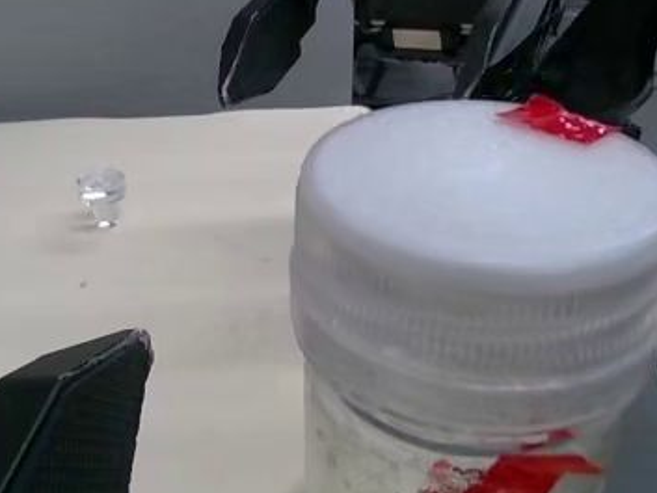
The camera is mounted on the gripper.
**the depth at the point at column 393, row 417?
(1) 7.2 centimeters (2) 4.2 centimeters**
1

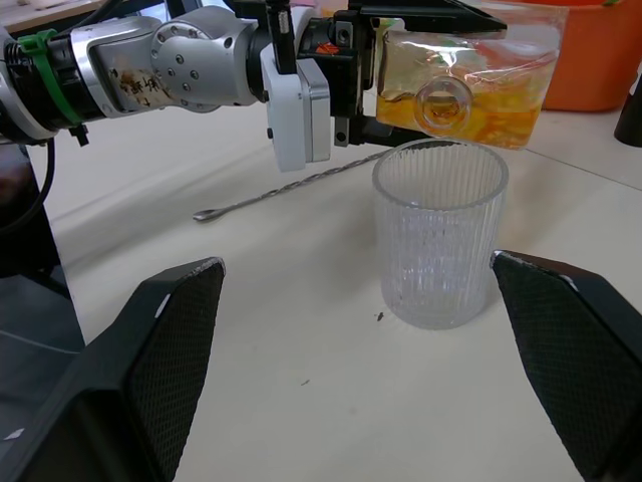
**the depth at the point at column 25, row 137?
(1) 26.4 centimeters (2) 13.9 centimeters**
1

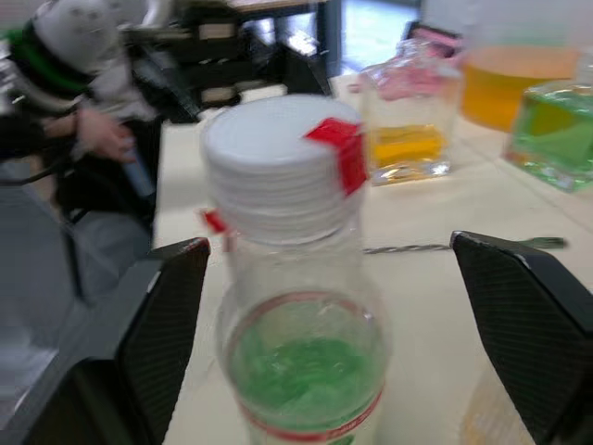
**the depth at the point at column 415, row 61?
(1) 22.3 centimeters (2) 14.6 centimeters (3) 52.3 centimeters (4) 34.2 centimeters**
4

